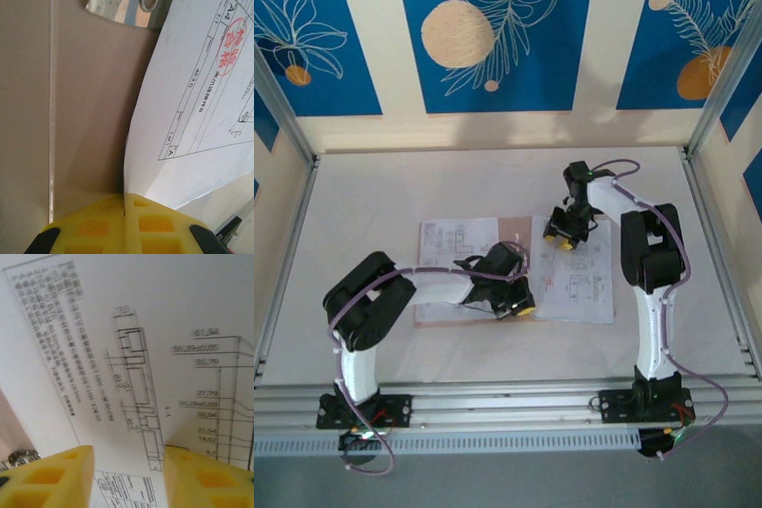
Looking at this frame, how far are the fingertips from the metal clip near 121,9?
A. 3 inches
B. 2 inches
A.
